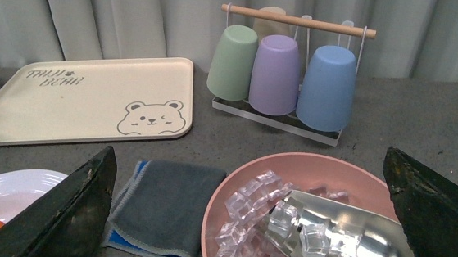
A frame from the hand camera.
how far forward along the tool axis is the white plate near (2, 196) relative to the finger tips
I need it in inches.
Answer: 8.0 in
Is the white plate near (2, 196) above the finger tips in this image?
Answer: no
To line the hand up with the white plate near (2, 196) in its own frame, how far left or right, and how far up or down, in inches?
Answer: 11.0 in left; 10.2 in down
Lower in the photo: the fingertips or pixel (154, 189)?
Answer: pixel (154, 189)
